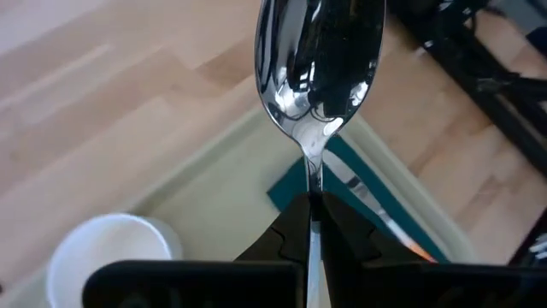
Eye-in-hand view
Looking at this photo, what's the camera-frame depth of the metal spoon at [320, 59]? About 9.3 centimetres
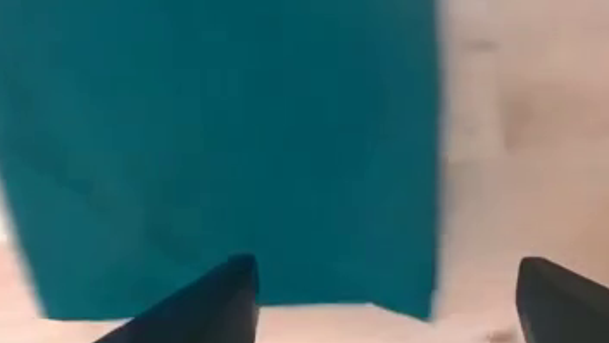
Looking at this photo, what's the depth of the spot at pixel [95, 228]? About 15.9 centimetres
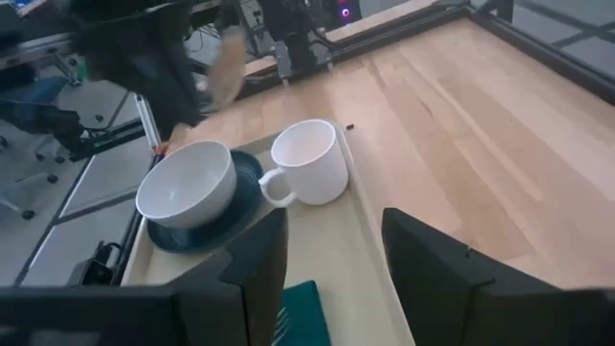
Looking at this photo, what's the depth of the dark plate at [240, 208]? About 45.5 centimetres
